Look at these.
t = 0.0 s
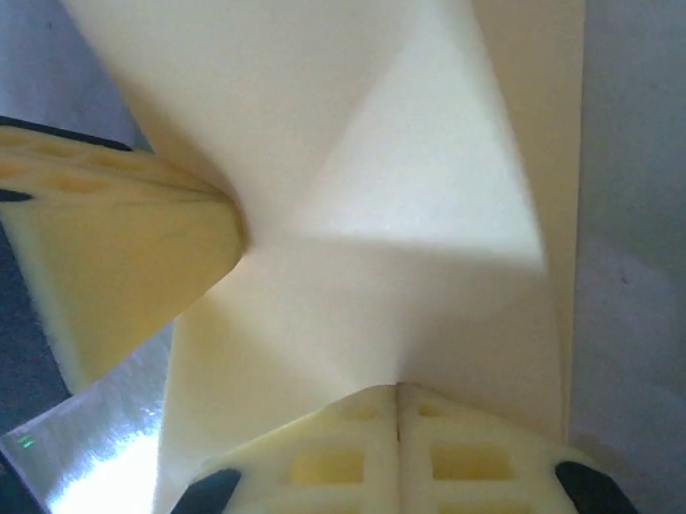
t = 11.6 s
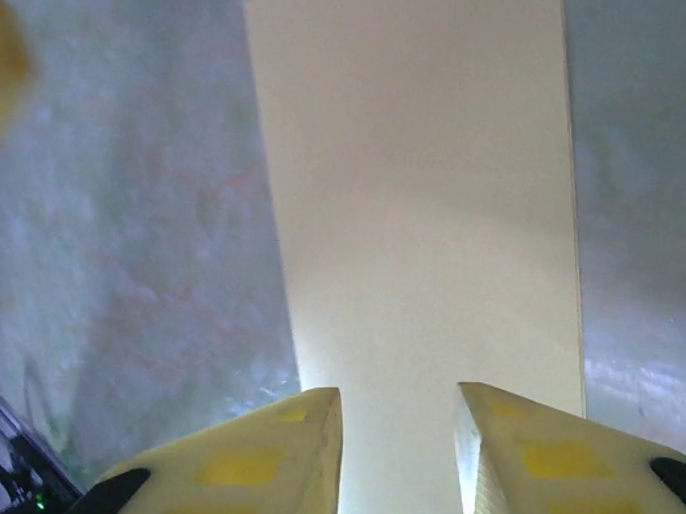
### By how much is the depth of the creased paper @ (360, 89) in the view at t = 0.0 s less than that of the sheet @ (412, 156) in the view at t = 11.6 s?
2.2 in

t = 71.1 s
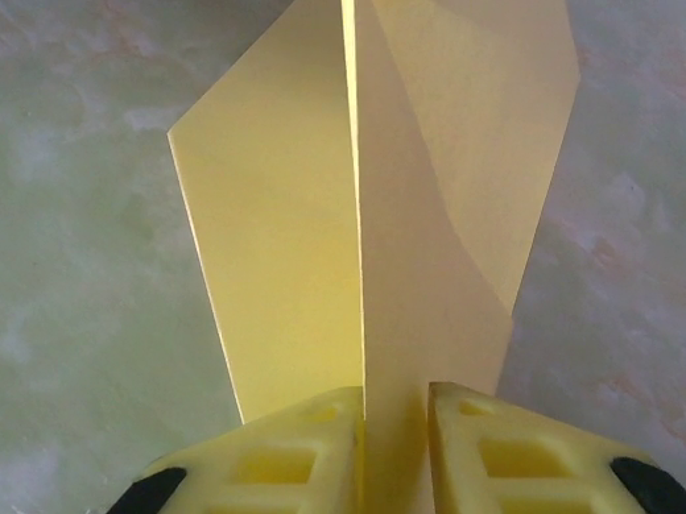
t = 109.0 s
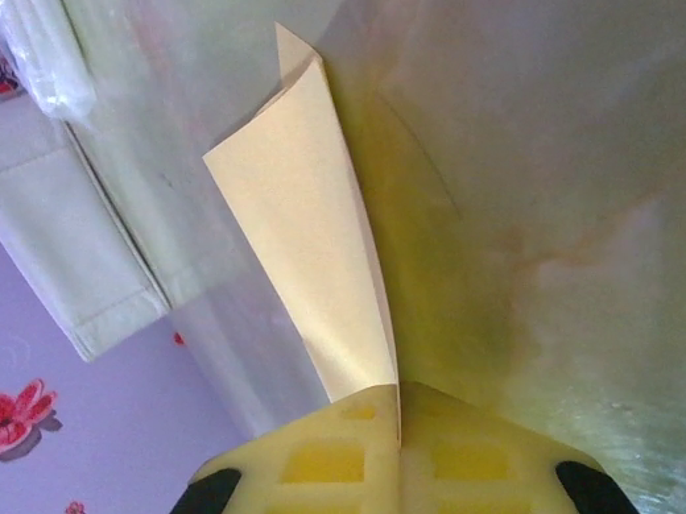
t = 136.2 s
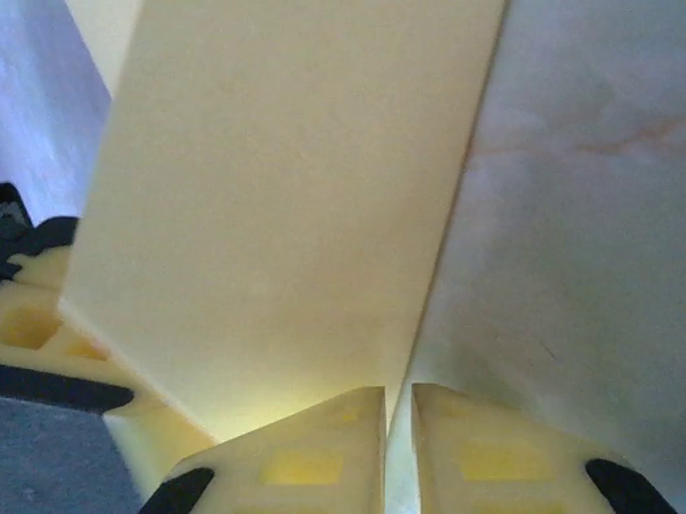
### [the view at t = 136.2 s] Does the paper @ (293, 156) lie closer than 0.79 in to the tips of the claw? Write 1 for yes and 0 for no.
0

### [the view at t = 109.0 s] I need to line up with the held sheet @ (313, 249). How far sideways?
left: 0.8 in

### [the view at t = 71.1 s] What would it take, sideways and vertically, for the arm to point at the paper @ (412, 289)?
right: 0.1 in, up: 0.8 in

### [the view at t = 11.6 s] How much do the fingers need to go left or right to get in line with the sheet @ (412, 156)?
right: 0.2 in

